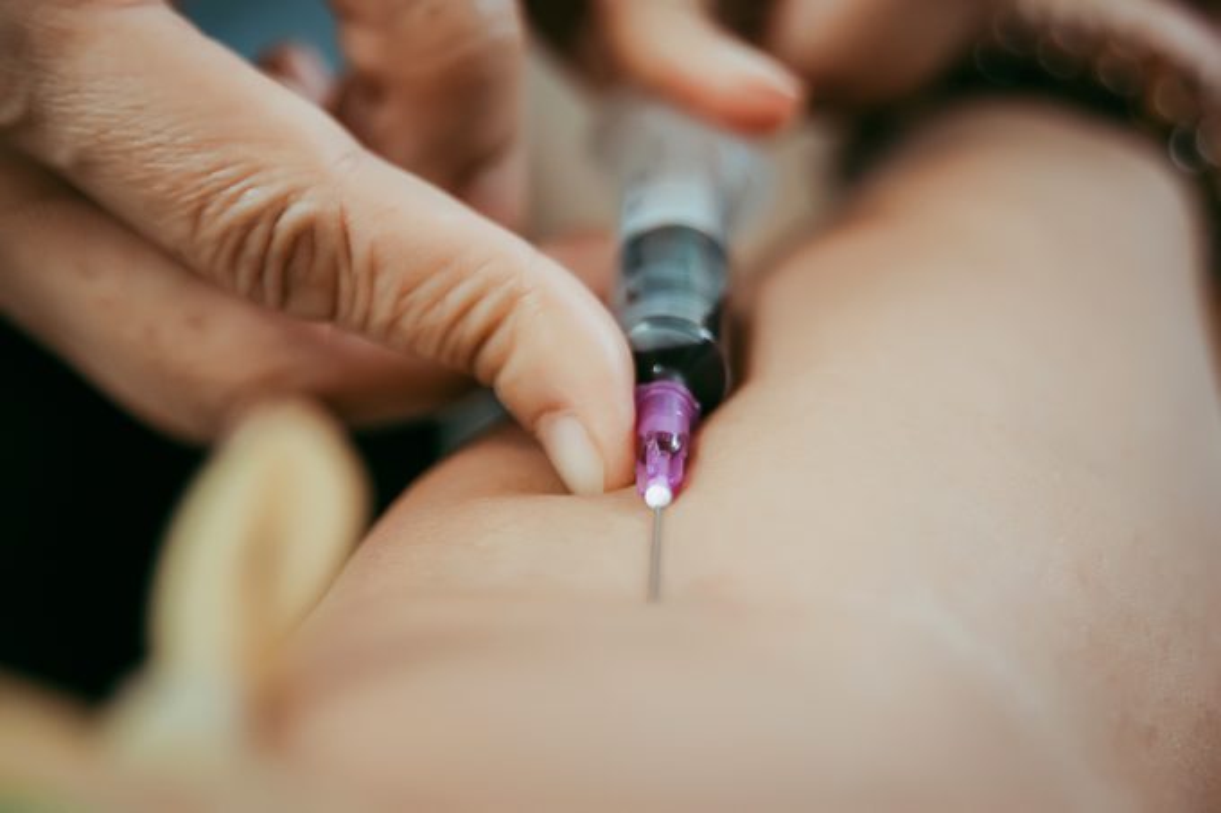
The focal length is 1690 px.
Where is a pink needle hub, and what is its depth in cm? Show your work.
Location: (663, 438)
Endpoints: (658, 507), (668, 381)
Size in the image = √((668 - 658)² + (507 - 381)²) = 126 px
Actual size ≈ 1.6 cm
Depth = focal length × actual size / size in the image = 1690 × 1.6 / 126 = 21.5 cm
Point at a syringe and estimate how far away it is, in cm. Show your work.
Location: (672, 282)
Endpoints: (658, 598), (676, 113)
Size in the image = √((676 - 658)² + (598 - 113)²) = 485 px
Actual size ≈ 6.7 cm
Depth = focal length × actual size / size in the image = 1690 × 6.7 / 485 = 23.3 cm
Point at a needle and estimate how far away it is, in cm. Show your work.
Location: (654, 560)
Endpoints: (650, 603), (658, 507)
Size in the image = √((658 - 650)² + (603 - 507)²) = 96 px
Actual size ≈ 1.1 cm
Depth = focal length × actual size / size in the image = 1690 × 1.1 / 96 = 19.4 cm
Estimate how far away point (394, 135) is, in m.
0.255
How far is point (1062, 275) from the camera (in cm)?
24.6
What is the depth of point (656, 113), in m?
0.274
